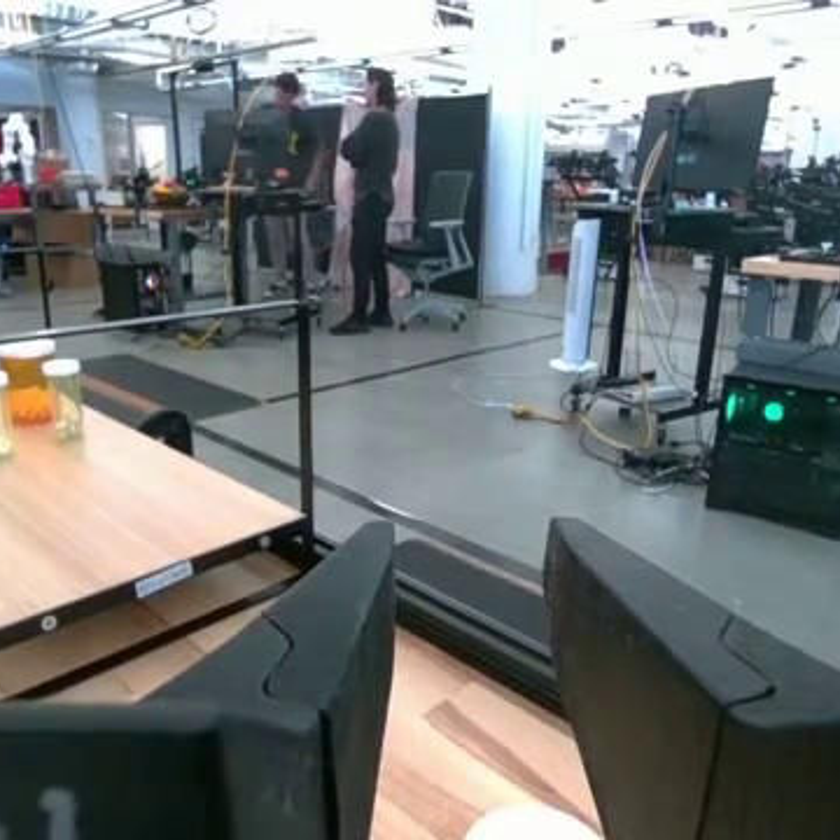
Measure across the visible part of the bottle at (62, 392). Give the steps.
Real size ≈ 6.2 cm
Edge pixels: (61, 359), (65, 436)
Size in pixels = √((65 - 61)² + (436 - 359)²) = 77 px
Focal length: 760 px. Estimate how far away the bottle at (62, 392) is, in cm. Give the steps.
Distance from the camera = focal length × real size / size in pixels = 760 × 6.2 / 77 = 61.2 cm
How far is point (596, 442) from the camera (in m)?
3.318
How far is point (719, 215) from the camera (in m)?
2.833
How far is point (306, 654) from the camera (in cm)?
6.7
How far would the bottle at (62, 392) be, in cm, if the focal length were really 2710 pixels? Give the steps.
Distance from the camera = focal length × real size / size in pixels = 2710 × 6.2 / 77 = 218.2 cm
